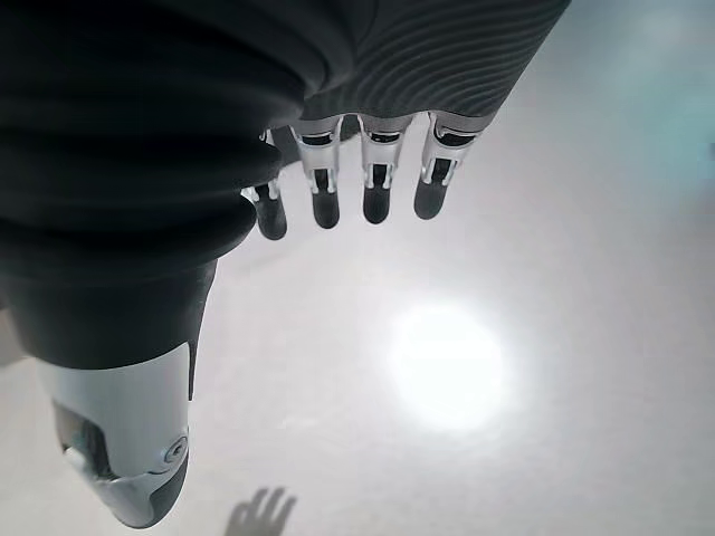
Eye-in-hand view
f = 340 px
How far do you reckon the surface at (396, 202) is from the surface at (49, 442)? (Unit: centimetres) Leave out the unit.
64.1
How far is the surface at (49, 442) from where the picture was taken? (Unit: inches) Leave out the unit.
19.7
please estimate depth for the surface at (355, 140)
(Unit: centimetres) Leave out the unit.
63.4
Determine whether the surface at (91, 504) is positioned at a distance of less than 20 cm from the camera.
No
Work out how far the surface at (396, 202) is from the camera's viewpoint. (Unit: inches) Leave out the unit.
22.7
